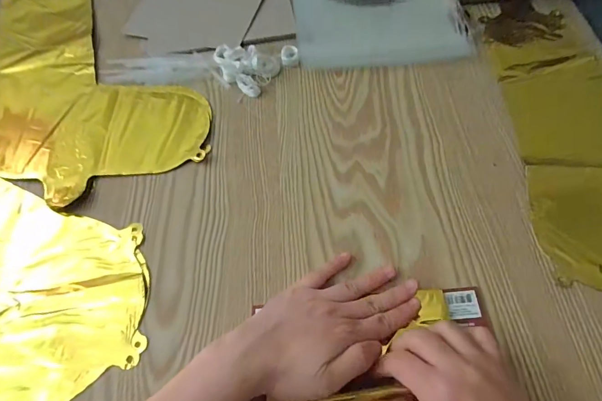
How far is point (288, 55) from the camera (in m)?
0.446
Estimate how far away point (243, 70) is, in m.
0.425
